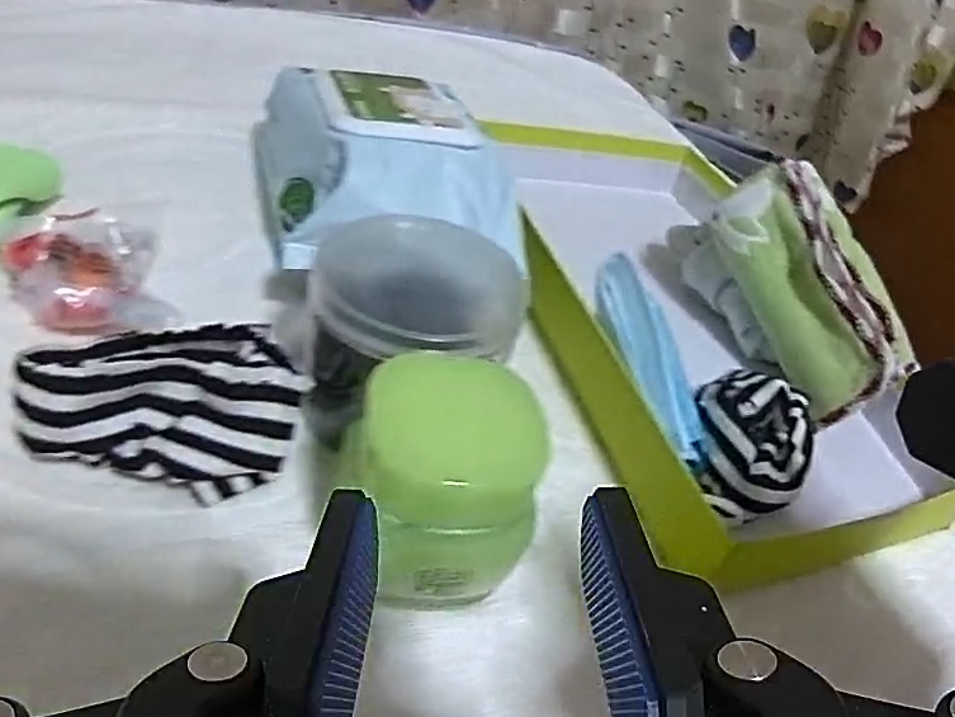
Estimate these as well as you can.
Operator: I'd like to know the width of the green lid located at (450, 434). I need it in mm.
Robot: 50 mm
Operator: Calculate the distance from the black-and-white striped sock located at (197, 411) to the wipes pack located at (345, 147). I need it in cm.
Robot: 11.7 cm
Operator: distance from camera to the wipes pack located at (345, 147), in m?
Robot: 0.286 m
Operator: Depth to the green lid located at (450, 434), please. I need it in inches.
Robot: 7.6 in
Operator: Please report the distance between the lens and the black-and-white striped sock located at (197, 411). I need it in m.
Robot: 0.219 m
